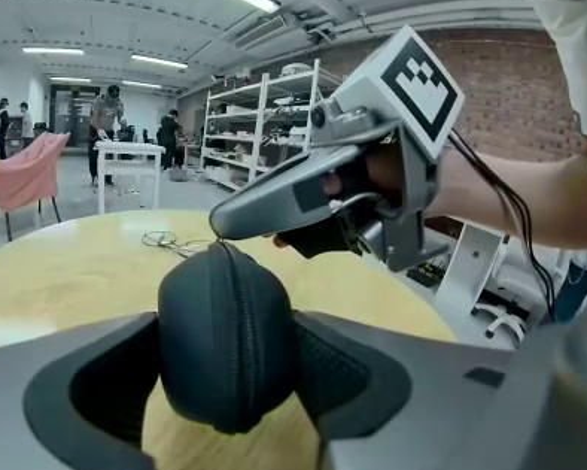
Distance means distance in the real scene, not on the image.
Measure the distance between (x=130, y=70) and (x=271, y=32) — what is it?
4.098m

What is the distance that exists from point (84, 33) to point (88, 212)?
150.31 inches

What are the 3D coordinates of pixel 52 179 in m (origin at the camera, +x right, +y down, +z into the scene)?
(-1.990, -0.418, 1.154)

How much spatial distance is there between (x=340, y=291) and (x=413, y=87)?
25.7 cm

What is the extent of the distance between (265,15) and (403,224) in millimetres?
3679

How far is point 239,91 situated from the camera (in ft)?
10.773

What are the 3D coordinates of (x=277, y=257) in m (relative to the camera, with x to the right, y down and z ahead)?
(-0.024, 0.036, 0.366)

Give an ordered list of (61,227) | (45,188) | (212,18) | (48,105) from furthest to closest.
(48,105) → (212,18) → (45,188) → (61,227)

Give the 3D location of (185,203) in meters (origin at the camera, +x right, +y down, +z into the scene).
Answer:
(-1.481, -0.420, 2.844)

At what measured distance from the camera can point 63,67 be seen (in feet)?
8.993

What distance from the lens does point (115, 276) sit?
0.202 meters

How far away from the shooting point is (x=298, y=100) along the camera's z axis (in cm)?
260.7

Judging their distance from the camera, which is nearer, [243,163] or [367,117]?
[367,117]

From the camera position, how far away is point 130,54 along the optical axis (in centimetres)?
303.6

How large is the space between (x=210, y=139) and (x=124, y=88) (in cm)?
280.7

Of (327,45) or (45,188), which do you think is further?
(327,45)

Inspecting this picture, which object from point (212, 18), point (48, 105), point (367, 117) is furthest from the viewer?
point (48, 105)

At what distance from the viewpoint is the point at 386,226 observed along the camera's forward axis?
16.2cm

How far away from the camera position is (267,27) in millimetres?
2355

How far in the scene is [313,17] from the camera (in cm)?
233.9

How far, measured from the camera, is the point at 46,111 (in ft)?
9.799

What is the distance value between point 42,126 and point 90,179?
3.205 meters
